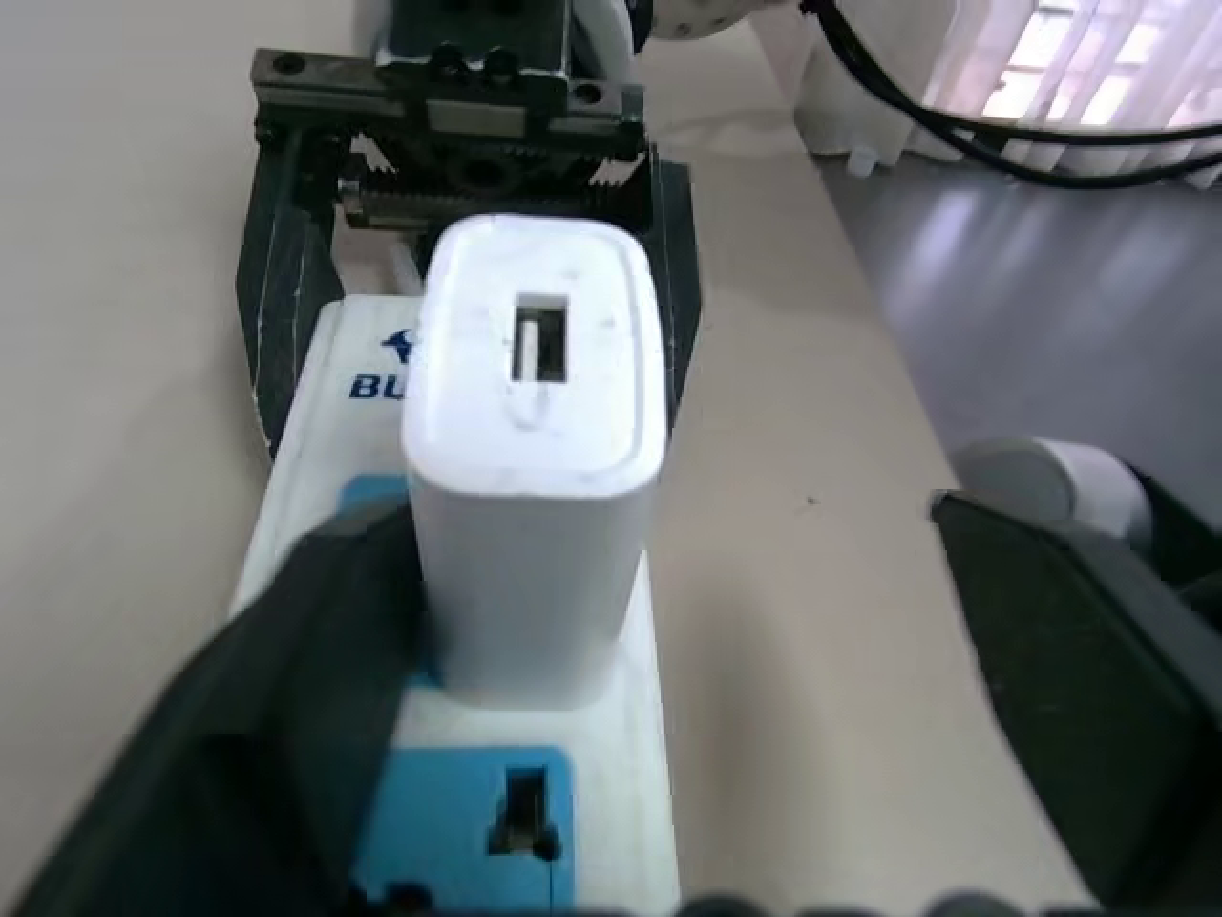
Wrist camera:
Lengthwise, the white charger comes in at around 6.1 cm.
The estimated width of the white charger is 2.5 cm.
